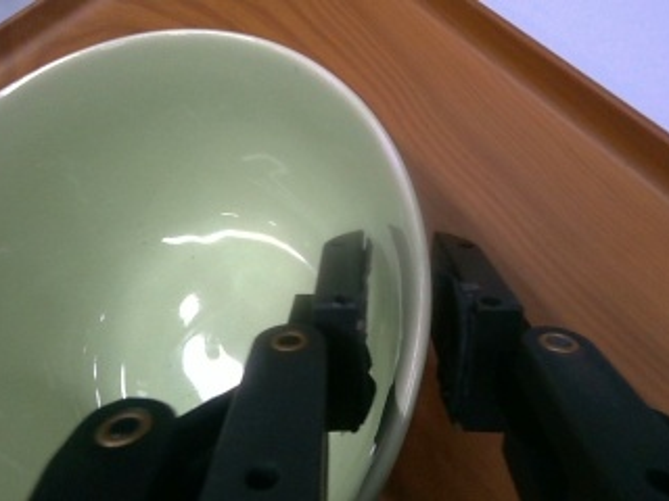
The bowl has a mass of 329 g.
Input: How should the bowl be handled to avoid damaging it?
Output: Grip it gently but firmly by the rim and keep it from knocking against hard surfaces.
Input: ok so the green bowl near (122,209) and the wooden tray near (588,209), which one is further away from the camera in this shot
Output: The green bowl
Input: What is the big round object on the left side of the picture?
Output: A glossy green bowl
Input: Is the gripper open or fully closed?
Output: It is partly open, with one finger on each side of the bowl's rim.
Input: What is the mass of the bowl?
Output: The bowl has a mass of 329 g.
